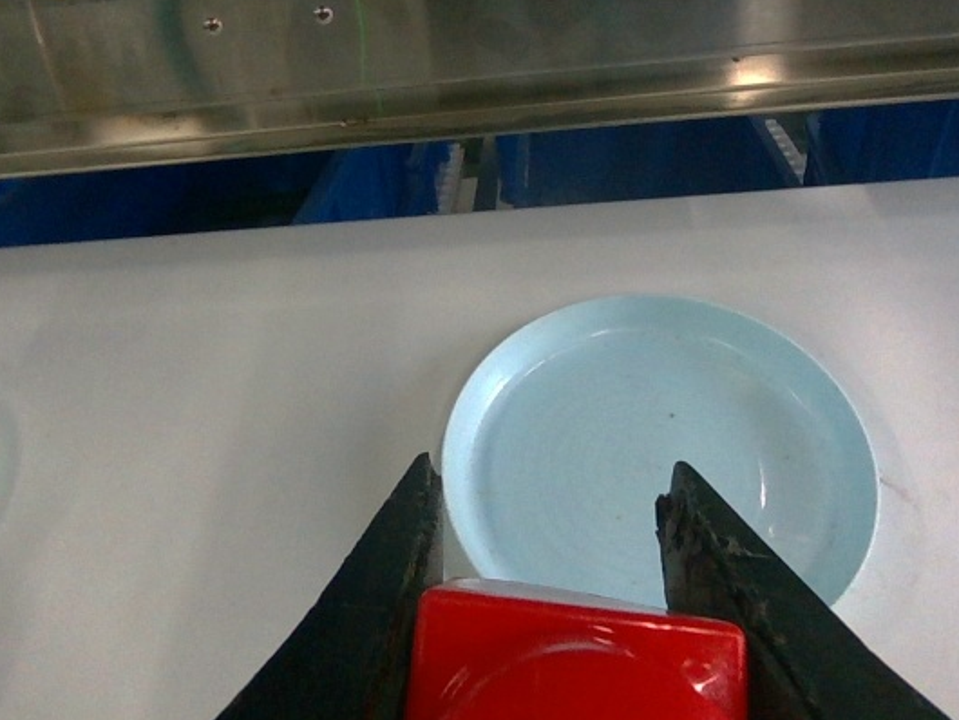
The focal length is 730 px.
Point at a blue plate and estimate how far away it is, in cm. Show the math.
Position in the image: (663, 447)
Edges: (442, 451), (871, 451)
Size in the image = 871 - 442 = 429 px
True size ≈ 18.6 cm
Distance from the camera = focal length × true size / size in the image = 730 × 18.6 / 429 = 31.7 cm
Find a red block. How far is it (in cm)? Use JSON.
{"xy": [576, 666], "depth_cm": 6.4}
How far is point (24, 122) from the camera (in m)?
0.40
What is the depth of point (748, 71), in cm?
36.7
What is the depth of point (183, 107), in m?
0.39
